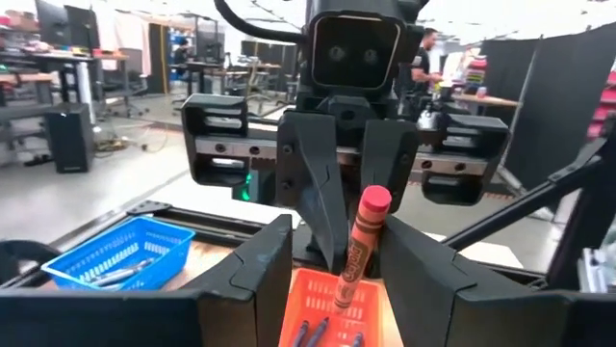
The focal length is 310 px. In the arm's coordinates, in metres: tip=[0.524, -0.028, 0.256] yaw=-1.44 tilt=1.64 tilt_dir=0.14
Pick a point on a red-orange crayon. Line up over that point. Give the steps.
Red-orange crayon: pixel (358, 253)
Spot straight below the gripper: (335, 257)
Gap right in the picture ~ 0.008 m
Gap up in the picture ~ -0.003 m
Picture right, in the arm's axes = (cos(yaw), sin(yaw)) = (cos(-1.44), sin(-1.44)) = (0.130, -0.991)
Picture up, in the arm's axes = (-sin(yaw), cos(yaw)) = (0.991, 0.130)
Move = gap right * picture right + gap up * picture up = 0.008 * (0.130, -0.991) + (-0.003) * (0.991, 0.130) = (-0.002, -0.008) m
New position = tip + move = (0.524, -0.028) + (-0.002, -0.008) = (0.522, -0.036) m
Length of the move = sqrt((-0.002)**2 + (-0.008)**2) = 0.008 m
Lined up before moving (within 0.02 m)? 0.008 < 0.02, so yes
